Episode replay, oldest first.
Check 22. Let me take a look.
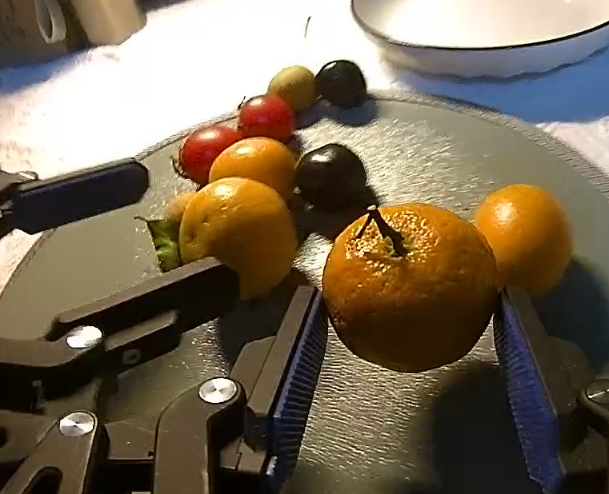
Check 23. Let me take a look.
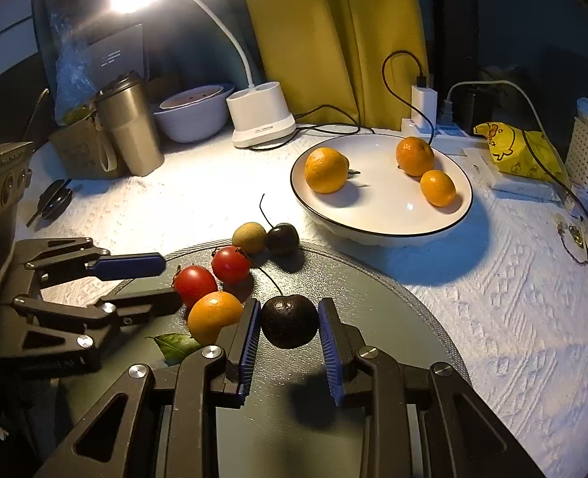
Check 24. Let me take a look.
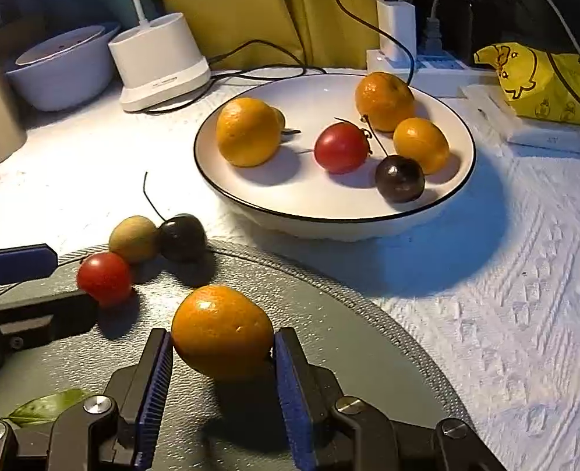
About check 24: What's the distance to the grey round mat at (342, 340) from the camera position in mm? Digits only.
145
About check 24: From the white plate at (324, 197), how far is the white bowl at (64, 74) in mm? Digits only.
319
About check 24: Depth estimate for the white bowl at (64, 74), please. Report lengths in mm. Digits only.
306
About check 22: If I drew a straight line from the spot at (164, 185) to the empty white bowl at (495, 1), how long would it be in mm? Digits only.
233
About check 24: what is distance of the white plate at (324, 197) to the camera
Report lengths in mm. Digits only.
203
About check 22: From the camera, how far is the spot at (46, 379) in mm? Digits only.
99
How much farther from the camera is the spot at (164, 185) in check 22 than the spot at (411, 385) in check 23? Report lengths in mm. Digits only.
194
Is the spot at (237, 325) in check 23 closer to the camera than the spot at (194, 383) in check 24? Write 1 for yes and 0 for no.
1
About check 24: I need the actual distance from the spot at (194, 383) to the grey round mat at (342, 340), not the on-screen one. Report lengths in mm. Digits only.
64
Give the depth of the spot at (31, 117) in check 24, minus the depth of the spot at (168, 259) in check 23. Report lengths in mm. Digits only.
157
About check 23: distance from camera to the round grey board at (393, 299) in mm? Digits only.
156
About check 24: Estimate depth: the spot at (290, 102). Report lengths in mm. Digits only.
271
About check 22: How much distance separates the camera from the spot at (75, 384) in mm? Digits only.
102
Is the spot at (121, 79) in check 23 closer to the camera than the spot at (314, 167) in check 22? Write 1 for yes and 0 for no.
0
